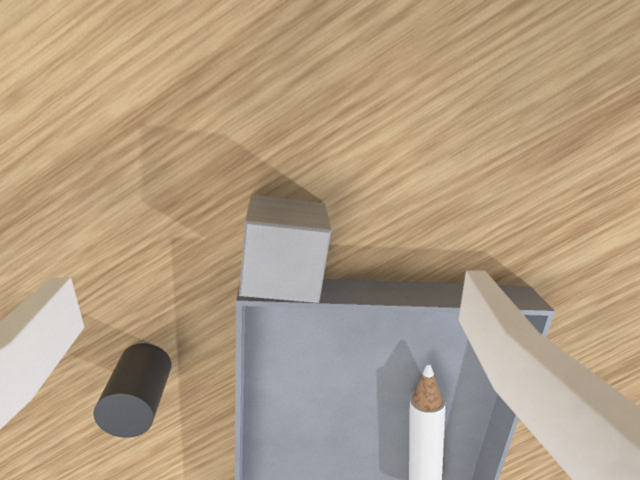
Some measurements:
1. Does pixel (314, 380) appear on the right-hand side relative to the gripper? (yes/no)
Yes.
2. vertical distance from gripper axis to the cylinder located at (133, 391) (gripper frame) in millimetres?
Down: 81 mm.
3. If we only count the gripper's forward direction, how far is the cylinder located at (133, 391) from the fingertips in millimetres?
54 mm.
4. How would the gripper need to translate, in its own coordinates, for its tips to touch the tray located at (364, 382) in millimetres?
Right: 39 mm; down: 111 mm; forward: 89 mm.
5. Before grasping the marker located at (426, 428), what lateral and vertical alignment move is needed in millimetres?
Right: 70 mm; down: 127 mm.
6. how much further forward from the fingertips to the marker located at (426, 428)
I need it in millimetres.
71 mm.
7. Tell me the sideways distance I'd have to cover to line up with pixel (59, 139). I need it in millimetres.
Left: 92 mm.
